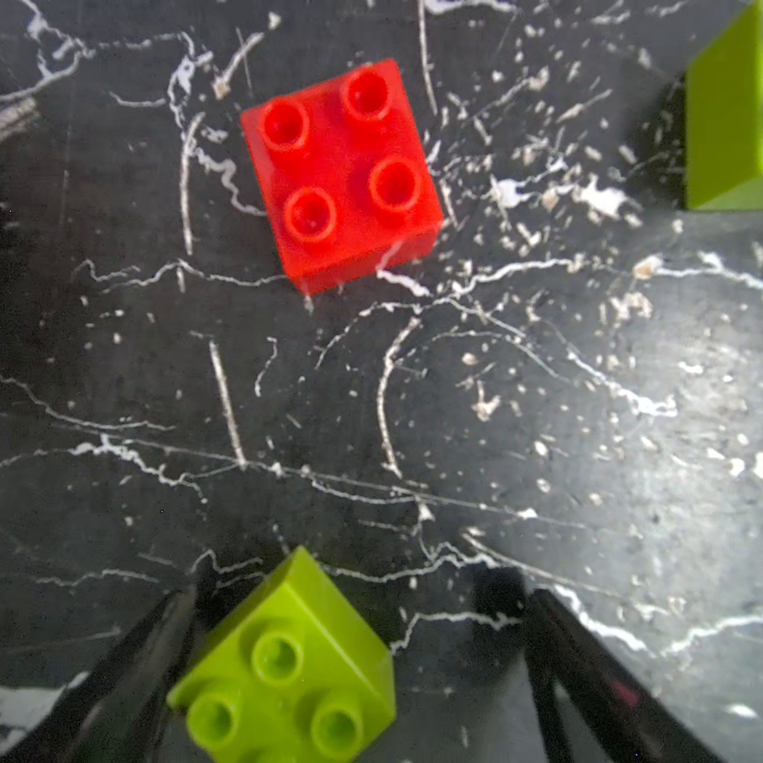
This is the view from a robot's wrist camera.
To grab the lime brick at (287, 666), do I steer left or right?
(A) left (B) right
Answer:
A
